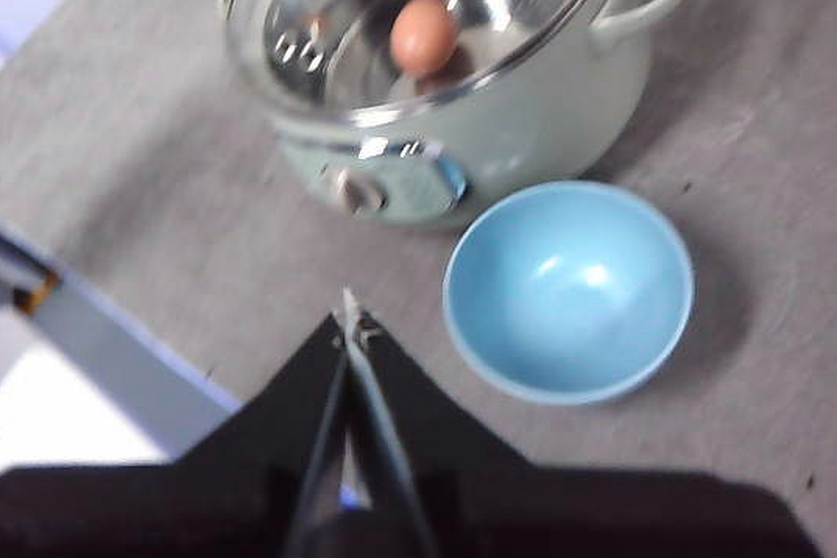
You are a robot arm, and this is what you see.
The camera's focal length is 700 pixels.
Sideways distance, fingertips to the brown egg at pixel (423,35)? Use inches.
1.9 to the right
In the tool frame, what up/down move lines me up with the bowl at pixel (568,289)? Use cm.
12.3 down
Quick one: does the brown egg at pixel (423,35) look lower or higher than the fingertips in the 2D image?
higher
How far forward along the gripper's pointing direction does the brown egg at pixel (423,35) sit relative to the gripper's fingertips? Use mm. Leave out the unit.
342
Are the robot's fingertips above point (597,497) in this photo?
yes
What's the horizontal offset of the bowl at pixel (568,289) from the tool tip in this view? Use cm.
12.4 to the right
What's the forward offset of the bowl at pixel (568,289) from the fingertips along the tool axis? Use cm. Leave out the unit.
23.8
